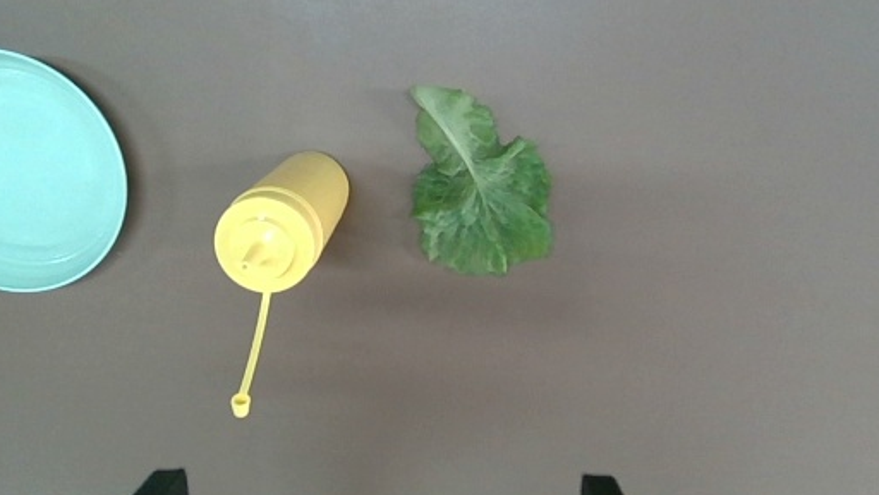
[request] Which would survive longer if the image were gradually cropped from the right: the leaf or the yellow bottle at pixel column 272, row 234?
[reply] the yellow bottle
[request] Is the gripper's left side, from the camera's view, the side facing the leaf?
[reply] no
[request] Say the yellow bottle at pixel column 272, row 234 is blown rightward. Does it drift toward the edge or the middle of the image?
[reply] the middle
